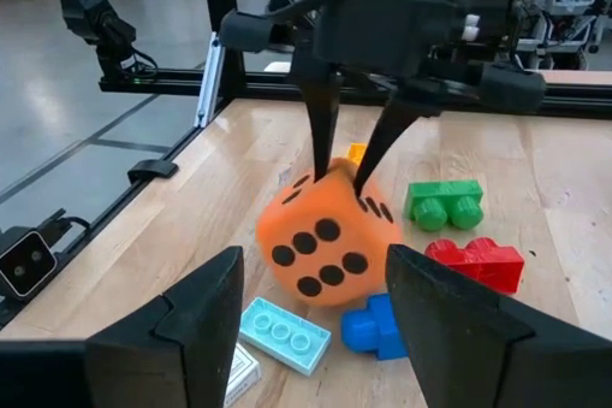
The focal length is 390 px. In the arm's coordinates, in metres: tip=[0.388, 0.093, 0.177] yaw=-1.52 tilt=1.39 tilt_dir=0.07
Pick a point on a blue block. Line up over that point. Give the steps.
Blue block: pixel (280, 333)
Going straight down, the gripper lands: below the image
Error right in the image ≈ -0.021 m
Error up in the image ≈ 0.099 m
Image right, in the arm's axes = (cos(yaw), sin(yaw)) = (cos(-1.52), sin(-1.52)) = (0.051, -0.999)
Image up, in the arm's axes = (-sin(yaw), cos(yaw)) = (0.999, 0.051)
Move = error right · image right + error up · image up = -0.021 · (0.051, -0.999) + 0.099 · (0.999, 0.051) = (0.098, 0.026) m
New position = tip + move = (0.388, 0.093) + (0.098, 0.026) = (0.486, 0.119) m
Distance to move = √(0.098² + 0.026²) = 0.101 m
Lined up before moving (within 0.02 m)? 0.101 ≥ 0.02, so no
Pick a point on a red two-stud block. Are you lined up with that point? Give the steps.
Red two-stud block: pixel (488, 262)
Going straight down, the gripper lands: below the image
Error right in the image ≈ 0.134 m
Error up in the image ≈ 0.131 m
Image right, in the arm's axes = (cos(yaw), sin(yaw)) = (cos(-1.52), sin(-1.52)) = (0.051, -0.999)
Image up, in the arm's axes = (-sin(yaw), cos(yaw)) = (0.999, 0.051)
Move = error right · image right + error up · image up = 0.134 · (0.051, -0.999) + 0.131 · (0.999, 0.051) = (0.138, -0.127) m
New position = tip + move = (0.388, 0.093) + (0.138, -0.127) = (0.526, -0.034) m
Distance to move = √(0.138² + (-0.127)²) = 0.188 m
Lined up (within 0.02 m)? 0.188 ≥ 0.02, so no
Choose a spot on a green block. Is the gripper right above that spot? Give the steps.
Green block: pixel (440, 201)
Going straight down, the gripper lands: below the image
Error right in the image ≈ 0.128 m
Error up in the image ≈ 0.214 m
Image right, in the arm's axes = (cos(yaw), sin(yaw)) = (cos(-1.52), sin(-1.52)) = (0.051, -0.999)
Image up, in the arm's axes = (-sin(yaw), cos(yaw)) = (0.999, 0.051)
Move = error right · image right + error up · image up = 0.128 · (0.051, -0.999) + 0.214 · (0.999, 0.051) = (0.220, -0.117) m
New position = tip + move = (0.388, 0.093) + (0.220, -0.117) = (0.608, -0.024) m
Distance to move = √(0.220² + (-0.117)²) = 0.249 m
Lined up (within 0.02 m)? 0.249 ≥ 0.02, so no
